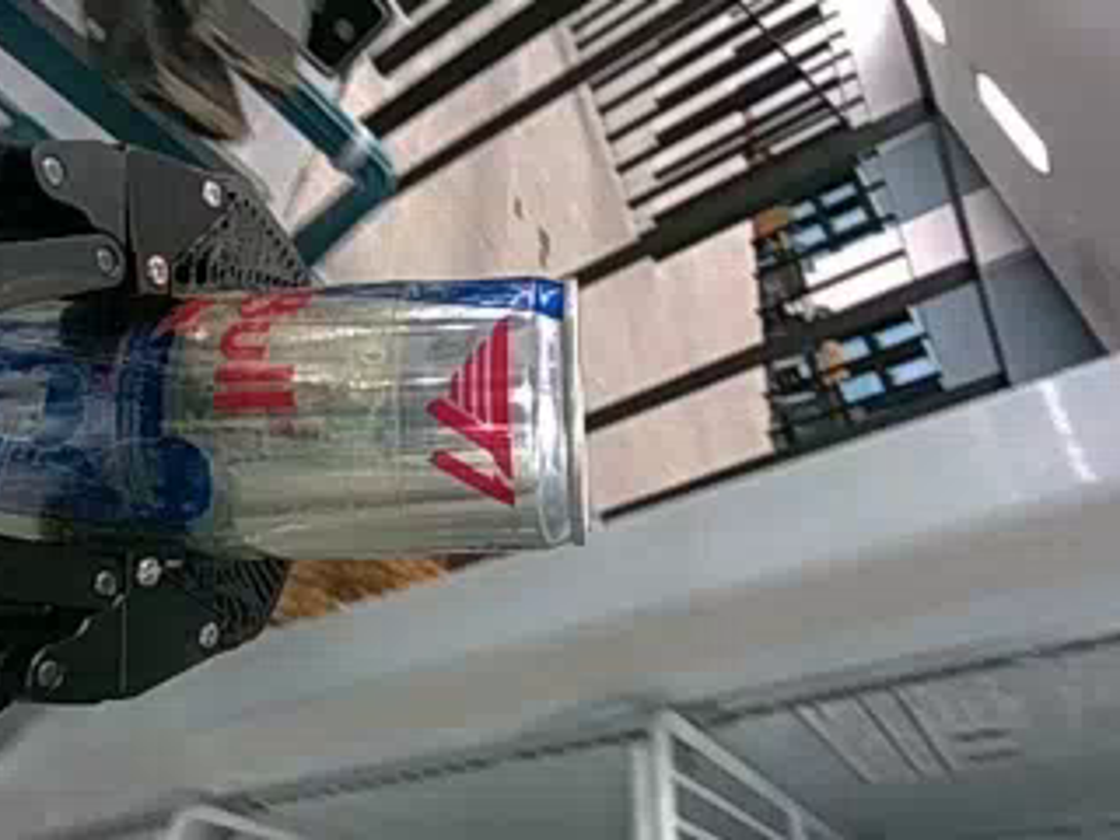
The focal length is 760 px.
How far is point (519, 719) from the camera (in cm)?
32.3
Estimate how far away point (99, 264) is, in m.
0.121
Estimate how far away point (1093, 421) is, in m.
0.207
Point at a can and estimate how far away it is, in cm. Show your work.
Location: (341, 421)
Endpoints: (240, 295), (253, 554)
Size in the image = √((253 - 240)² + (554 - 295)²) = 259 px
Actual size ≈ 4.7 cm
Depth = focal length × actual size / size in the image = 760 × 4.7 / 259 = 13.8 cm
